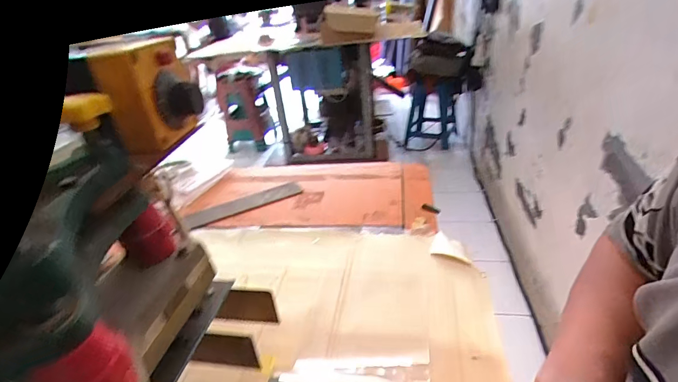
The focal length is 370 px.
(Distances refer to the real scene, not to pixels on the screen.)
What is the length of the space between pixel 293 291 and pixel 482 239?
1.530 m

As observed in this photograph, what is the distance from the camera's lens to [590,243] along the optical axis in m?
0.978

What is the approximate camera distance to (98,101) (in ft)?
0.784

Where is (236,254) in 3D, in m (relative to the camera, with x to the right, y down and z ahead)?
(-0.154, 0.095, 0.548)

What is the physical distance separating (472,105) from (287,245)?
216.8 centimetres

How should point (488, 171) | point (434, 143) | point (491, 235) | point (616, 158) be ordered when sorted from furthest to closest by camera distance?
1. point (434, 143)
2. point (488, 171)
3. point (491, 235)
4. point (616, 158)

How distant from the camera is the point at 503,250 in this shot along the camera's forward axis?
1683 millimetres

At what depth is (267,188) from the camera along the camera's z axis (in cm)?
74.8

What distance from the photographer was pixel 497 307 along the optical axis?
4.696 ft

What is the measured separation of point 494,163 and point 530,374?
3.586 ft

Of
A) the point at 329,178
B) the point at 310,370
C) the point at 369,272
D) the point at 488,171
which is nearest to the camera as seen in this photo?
the point at 310,370

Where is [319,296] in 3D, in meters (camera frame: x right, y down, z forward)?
(-0.024, 0.131, 0.455)

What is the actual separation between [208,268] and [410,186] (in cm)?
46.3

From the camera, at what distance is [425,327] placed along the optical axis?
0.406 meters

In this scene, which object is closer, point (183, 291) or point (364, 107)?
point (183, 291)

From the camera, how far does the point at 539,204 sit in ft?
4.205

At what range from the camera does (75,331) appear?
164 millimetres

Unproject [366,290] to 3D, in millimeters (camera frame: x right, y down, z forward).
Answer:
(34, 124, 456)

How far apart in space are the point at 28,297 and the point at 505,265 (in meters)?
1.705

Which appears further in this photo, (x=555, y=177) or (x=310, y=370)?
(x=555, y=177)

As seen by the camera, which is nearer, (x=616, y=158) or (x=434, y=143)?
(x=616, y=158)

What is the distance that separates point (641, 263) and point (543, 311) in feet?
3.829

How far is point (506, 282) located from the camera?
1.512 m
